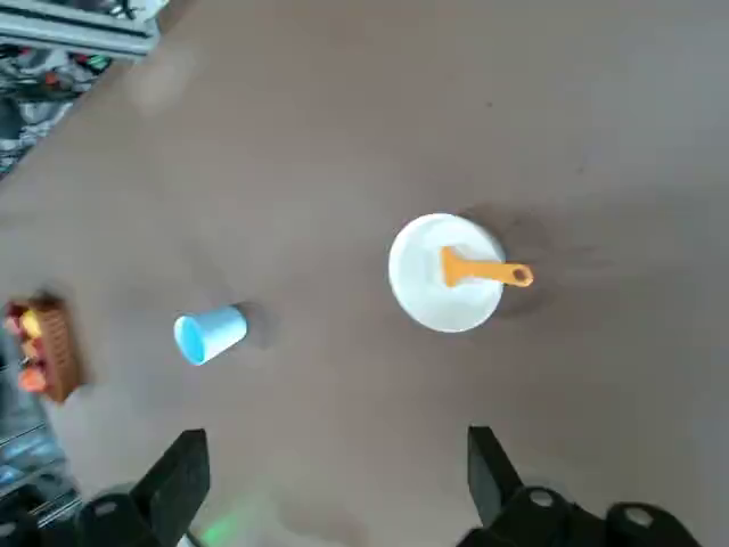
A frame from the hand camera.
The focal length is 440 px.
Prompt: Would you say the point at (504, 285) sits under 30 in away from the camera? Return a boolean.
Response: True

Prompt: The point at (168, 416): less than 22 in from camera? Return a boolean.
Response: False

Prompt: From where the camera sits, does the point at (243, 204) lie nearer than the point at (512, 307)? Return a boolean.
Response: False

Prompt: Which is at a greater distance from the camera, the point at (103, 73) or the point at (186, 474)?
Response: The point at (103, 73).

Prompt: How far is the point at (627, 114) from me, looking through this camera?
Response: 13.7 in.

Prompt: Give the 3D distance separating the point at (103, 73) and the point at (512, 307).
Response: 29.9 in.

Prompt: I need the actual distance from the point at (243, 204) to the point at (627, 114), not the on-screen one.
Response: 18.7 in.

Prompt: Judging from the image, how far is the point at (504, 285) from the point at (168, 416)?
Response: 31.8 in.

